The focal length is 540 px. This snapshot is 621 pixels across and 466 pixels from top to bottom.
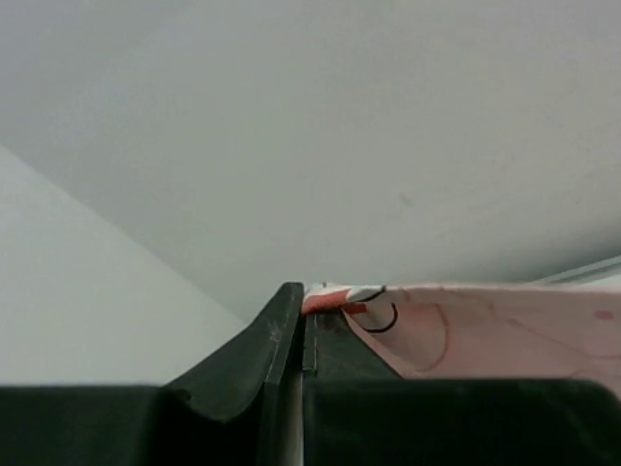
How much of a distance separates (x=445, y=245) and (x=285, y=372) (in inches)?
27.54

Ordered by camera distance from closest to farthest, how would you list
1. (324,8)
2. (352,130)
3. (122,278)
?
(324,8)
(352,130)
(122,278)

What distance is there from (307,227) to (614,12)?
435 millimetres

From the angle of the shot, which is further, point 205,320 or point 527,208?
point 205,320

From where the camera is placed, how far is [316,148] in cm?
63.0

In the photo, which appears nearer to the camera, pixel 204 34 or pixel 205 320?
pixel 204 34

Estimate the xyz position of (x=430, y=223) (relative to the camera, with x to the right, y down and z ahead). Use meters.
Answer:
(0.164, -0.013, 0.726)

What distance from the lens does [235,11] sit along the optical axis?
0.50 meters

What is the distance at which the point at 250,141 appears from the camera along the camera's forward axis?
627mm

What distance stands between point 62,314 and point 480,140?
526mm

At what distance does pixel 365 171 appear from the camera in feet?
2.15

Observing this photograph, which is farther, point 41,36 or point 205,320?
point 205,320

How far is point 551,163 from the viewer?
632 mm

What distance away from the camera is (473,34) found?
1.673 feet

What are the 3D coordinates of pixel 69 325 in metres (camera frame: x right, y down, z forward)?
(-0.282, 0.109, 0.631)

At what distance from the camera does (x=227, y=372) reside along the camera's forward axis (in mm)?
84

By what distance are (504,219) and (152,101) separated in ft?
1.54

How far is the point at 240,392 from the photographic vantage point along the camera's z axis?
2.89 inches

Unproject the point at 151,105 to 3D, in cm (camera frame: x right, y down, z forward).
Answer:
(-17.5, -14.0, 59.3)

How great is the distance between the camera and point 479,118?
58.5 centimetres

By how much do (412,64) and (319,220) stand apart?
0.26m

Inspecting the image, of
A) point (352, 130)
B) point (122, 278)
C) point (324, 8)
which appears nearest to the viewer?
point (324, 8)

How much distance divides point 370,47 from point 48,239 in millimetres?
436
